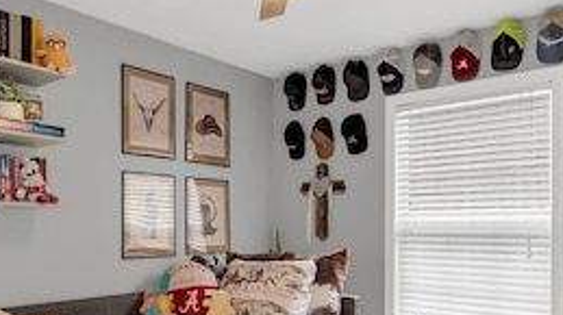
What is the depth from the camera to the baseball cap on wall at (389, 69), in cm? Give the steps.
Edge pixels: (387, 49), (395, 94)
Actual size across the line of sight ≈ 29.4 cm
Apparent size = √((395 − 387)² + (94 − 49)²) = 46 px
Focal length ≈ 560 px
Depth = focal length × actual size ÷ apparent size = 560 × 29.4 ÷ 46 = 357.9 cm
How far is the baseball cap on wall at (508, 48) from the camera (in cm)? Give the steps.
Edge pixels: (509, 18), (505, 71)
Actual size across the line of sight ≈ 29.2 cm
Apparent size = √((509 − 505)² + (71 − 18)²) = 53 px
Depth = focal length × actual size ÷ apparent size = 560 × 29.2 ÷ 53 = 308.5 cm
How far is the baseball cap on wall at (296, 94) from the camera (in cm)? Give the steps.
Edge pixels: (294, 71), (294, 111)
Actual size across the line of sight ≈ 29.5 cm
Apparent size = 111 − 71 = 40 px
Depth = focal length × actual size ÷ apparent size = 560 × 29.5 ÷ 40 = 413.0 cm
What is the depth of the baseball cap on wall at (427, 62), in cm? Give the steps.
Edge pixels: (427, 41), (427, 88)
Actual size across the line of sight ≈ 28.6 cm
Apparent size = 88 − 41 = 47 px
Depth = focal length × actual size ÷ apparent size = 560 × 28.6 ÷ 47 = 340.8 cm
